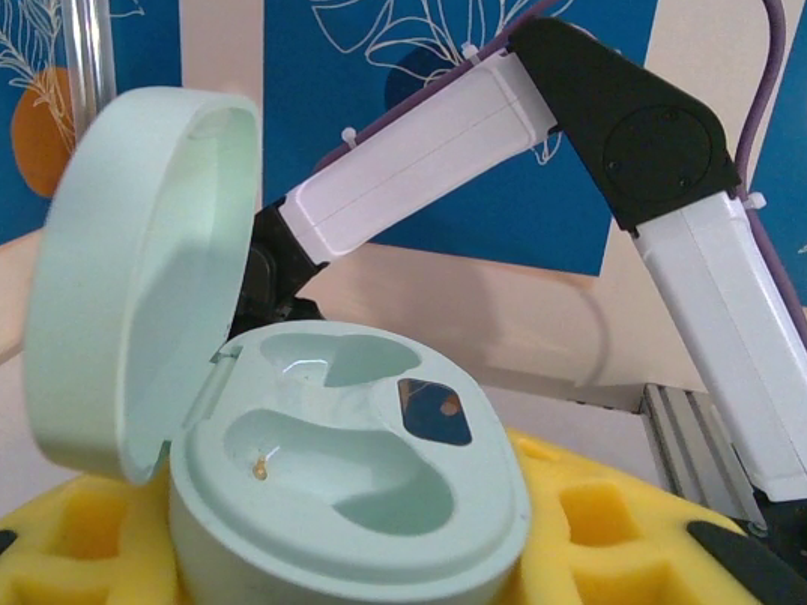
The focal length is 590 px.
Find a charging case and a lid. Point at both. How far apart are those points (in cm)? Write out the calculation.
Charging case: pixel (344, 470), depth ~ 6.7 cm
Lid: pixel (140, 237), depth ~ 5.4 cm
Offset in the image plane ~ 3.2 cm
Depth offset = 6.7 - 5.4 = 1.3 cm
Distance = sqrt(offset in the image plane**2 + depth offset**2) = sqrt(3.2**2 + 1.3**2) = 3.5 cm
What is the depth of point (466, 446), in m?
0.07
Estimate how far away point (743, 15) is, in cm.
55.8
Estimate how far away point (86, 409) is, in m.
0.05
